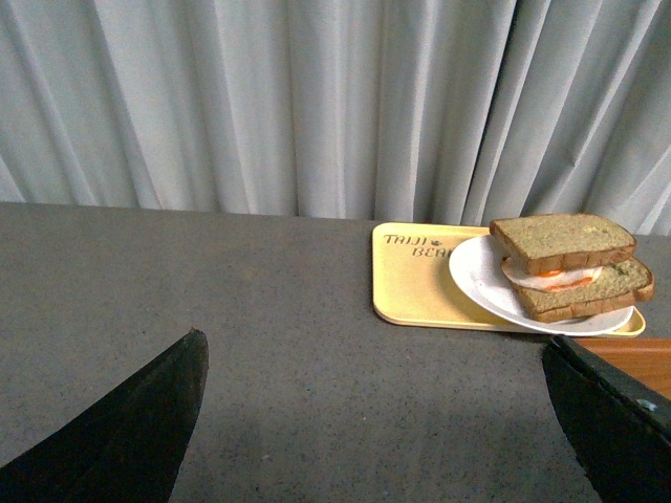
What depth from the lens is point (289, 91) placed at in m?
0.609

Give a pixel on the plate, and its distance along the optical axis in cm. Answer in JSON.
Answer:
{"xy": [477, 275], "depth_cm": 53.3}

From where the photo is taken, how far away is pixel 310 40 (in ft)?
1.776

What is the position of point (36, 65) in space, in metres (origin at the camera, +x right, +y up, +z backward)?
(-0.423, 0.271, -0.587)

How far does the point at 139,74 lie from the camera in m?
0.589

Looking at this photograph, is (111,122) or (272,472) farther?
(111,122)

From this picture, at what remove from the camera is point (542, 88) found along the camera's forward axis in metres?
0.542

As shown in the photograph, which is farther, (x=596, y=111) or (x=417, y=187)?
(x=417, y=187)

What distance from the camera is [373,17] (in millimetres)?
545

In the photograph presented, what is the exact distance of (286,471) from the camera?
326mm

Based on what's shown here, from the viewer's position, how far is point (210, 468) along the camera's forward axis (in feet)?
1.077

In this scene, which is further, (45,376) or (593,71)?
(593,71)

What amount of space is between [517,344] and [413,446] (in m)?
0.178

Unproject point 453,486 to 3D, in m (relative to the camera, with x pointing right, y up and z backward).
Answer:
(0.089, -0.172, -0.311)

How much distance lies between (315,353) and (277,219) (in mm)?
329

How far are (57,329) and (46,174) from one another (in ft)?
1.218

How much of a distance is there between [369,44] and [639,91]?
368 mm

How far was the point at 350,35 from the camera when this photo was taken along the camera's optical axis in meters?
0.556
